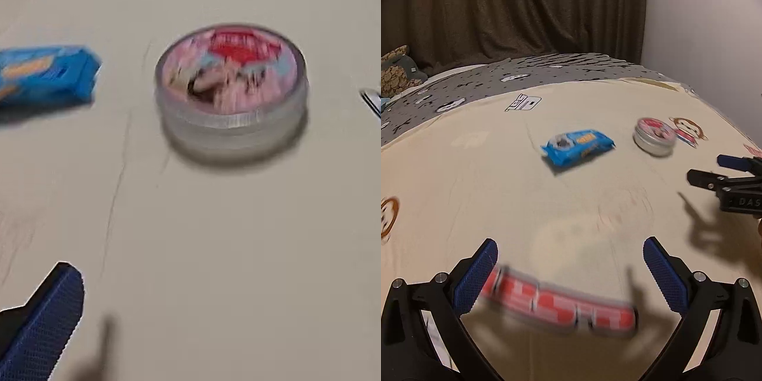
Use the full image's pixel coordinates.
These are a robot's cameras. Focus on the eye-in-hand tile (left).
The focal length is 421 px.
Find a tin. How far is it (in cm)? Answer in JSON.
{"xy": [231, 91], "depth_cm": 17.2}
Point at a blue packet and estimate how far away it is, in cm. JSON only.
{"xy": [14, 87], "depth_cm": 19.7}
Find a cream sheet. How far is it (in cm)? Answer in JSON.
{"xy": [243, 224], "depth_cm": 16.2}
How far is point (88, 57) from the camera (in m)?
0.221
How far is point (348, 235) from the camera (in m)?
0.156
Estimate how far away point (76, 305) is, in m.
0.107
